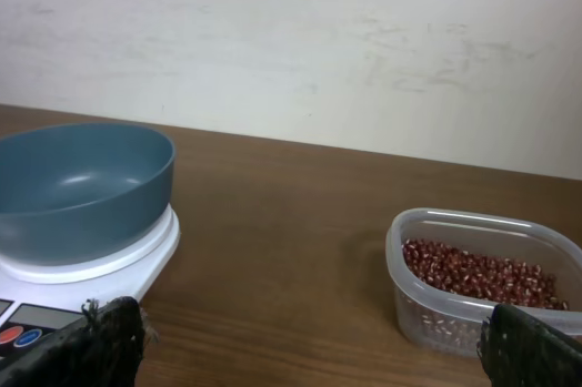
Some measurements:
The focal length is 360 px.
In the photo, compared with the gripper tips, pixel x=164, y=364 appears lower.
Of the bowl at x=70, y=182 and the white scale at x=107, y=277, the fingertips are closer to the white scale.
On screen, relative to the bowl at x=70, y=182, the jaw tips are lower.
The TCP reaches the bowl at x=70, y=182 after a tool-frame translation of 25.5 cm left, 7.7 cm down and 26.1 cm forward.
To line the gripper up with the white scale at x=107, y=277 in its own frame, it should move 17.3 cm left and 11.8 cm down.
